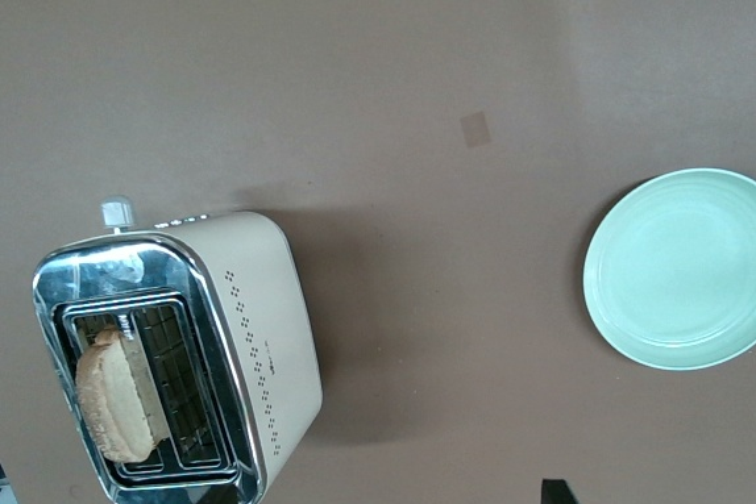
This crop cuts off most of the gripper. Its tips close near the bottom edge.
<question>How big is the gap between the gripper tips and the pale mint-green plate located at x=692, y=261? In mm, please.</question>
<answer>446 millimetres</answer>
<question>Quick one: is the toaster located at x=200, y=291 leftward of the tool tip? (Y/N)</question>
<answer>Y</answer>
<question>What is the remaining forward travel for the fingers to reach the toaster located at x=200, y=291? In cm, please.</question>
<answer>21.5 centimetres</answer>
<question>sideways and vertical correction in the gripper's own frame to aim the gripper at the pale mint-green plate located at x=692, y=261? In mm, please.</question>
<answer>right: 273 millimetres and up: 71 millimetres</answer>
